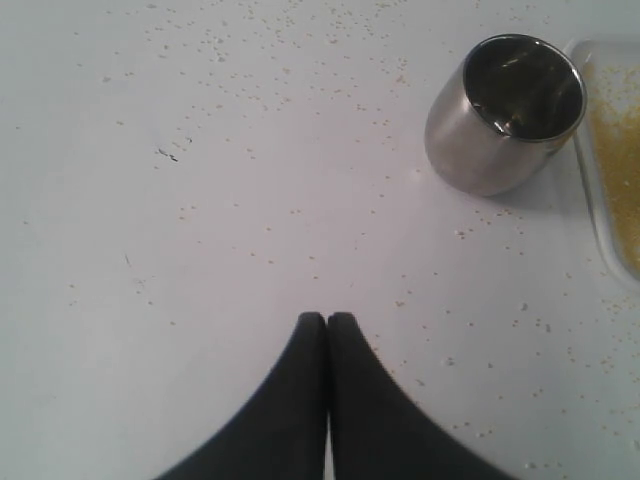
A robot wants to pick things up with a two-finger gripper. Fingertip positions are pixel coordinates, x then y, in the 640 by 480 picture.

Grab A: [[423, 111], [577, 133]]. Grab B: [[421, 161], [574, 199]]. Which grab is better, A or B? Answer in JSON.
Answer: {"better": "A", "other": "slips"}

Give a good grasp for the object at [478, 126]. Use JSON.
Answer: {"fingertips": [[435, 74], [569, 165]]}

